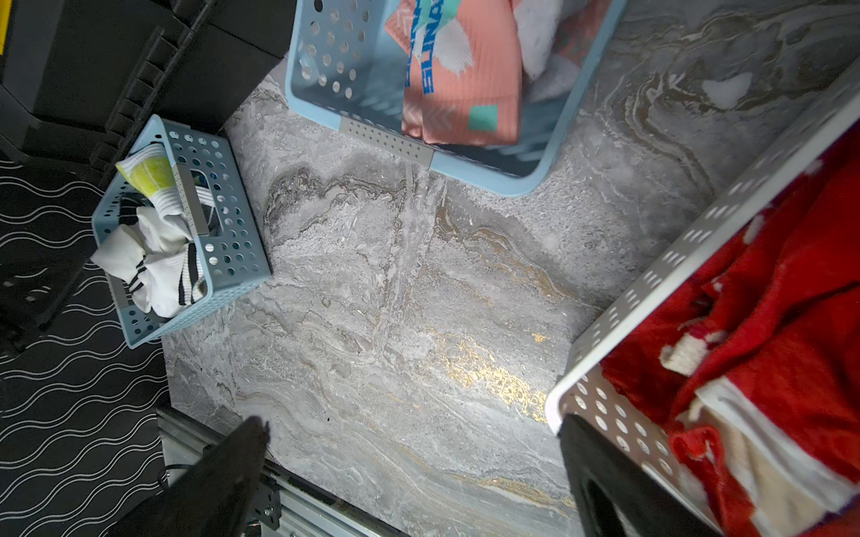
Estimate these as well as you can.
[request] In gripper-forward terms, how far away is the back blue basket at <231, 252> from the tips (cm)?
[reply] 26.8 centimeters
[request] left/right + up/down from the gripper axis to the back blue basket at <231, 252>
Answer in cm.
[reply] left by 22.9 centimeters / down by 6.5 centimeters
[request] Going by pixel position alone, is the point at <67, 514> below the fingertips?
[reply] yes
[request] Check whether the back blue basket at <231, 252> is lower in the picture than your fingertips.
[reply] no
